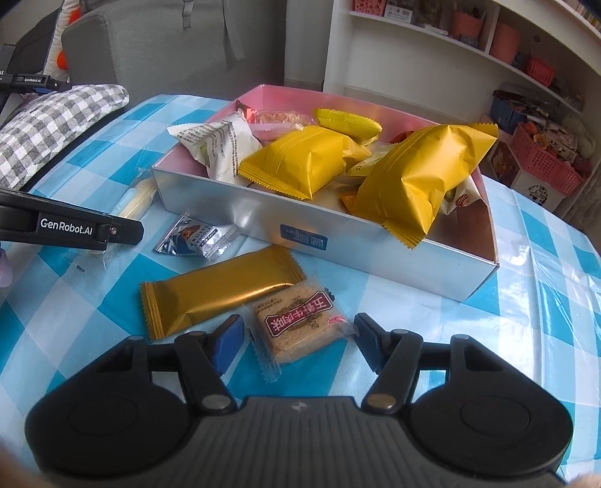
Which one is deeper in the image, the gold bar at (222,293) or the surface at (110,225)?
The gold bar at (222,293)
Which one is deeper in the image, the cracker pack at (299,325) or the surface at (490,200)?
The surface at (490,200)
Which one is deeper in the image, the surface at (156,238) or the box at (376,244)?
The surface at (156,238)
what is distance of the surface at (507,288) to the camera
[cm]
18.3 cm
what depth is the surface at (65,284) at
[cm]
16.3 cm
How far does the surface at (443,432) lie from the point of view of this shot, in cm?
4.2 cm
